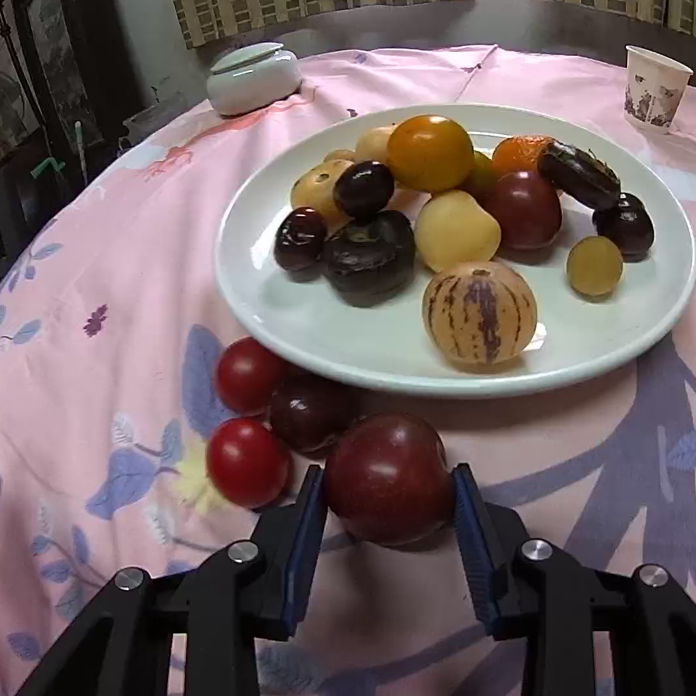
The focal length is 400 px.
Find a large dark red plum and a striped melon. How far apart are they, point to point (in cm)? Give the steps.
Large dark red plum: at (387, 480), depth ≈ 10.5 cm
Striped melon: at (477, 317), depth ≈ 12.5 cm
Difference in the image plane ≈ 5.5 cm
Depth difference = 12.5 - 10.5 = 2.0 cm
Total distance = sqrt(difference in the image plane^2 + depth difference^2) = sqrt(5.5^2 + 2.0^2) = 5.9 cm
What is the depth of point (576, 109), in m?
0.313
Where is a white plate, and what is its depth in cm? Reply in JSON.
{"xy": [331, 339], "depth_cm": 16.9}
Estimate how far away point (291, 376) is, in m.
0.152
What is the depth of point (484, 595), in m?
0.075
